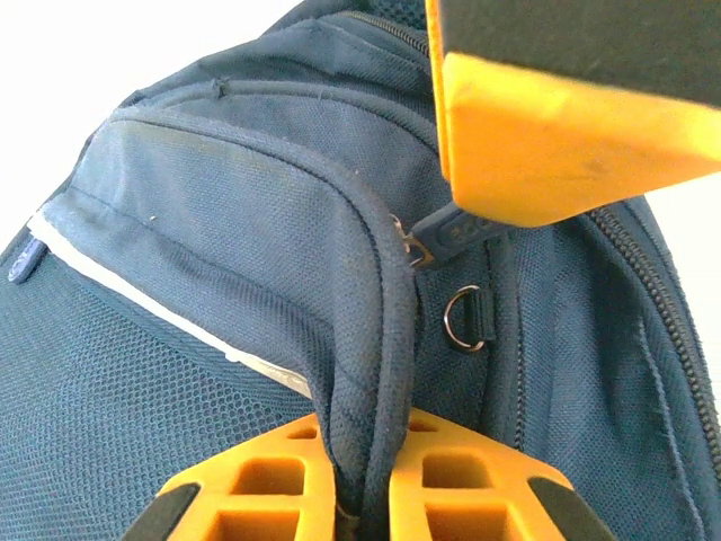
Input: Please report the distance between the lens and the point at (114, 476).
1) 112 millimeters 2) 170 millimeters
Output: 1
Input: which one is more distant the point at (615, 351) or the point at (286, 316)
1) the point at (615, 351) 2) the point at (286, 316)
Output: 1
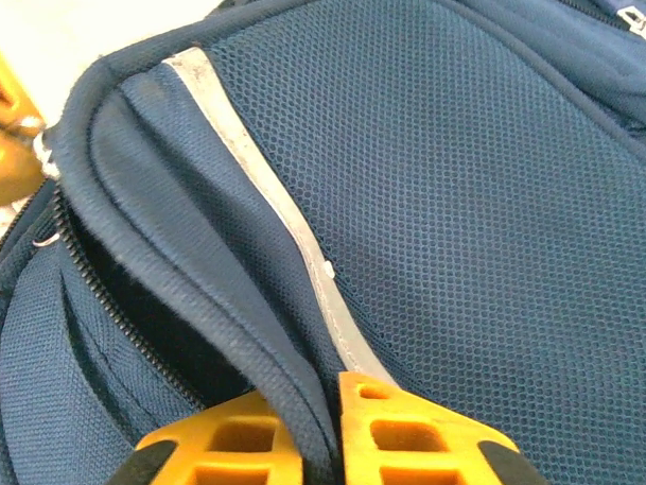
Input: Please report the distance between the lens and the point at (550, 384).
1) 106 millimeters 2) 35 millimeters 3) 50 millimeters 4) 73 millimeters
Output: 1
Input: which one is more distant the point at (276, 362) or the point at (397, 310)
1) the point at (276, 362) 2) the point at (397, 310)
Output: 2
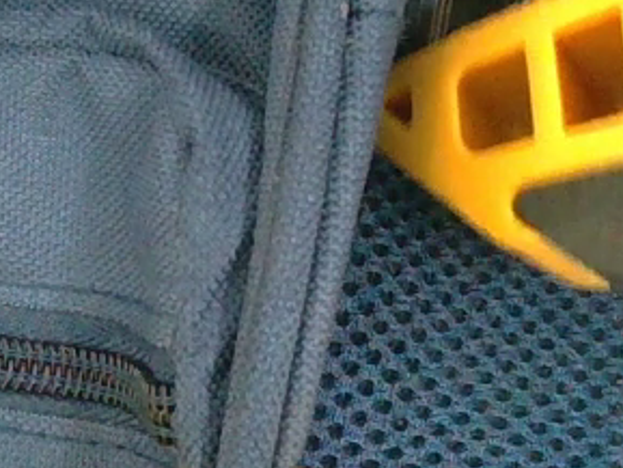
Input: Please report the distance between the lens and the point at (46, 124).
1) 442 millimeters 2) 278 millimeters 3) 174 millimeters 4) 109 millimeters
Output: 4
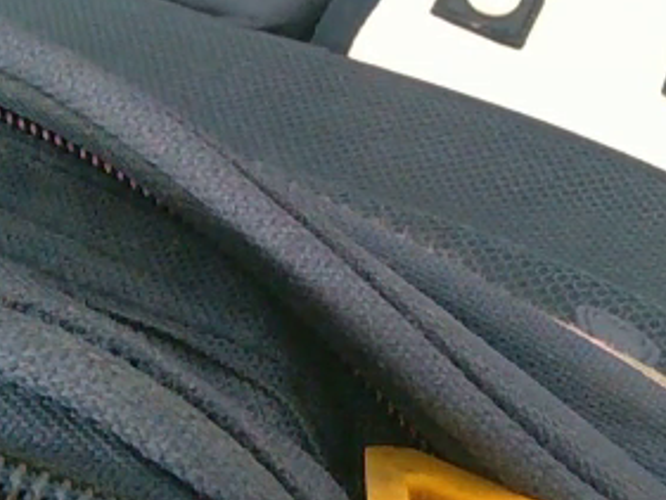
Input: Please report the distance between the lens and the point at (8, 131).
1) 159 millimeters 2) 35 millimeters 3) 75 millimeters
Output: 3
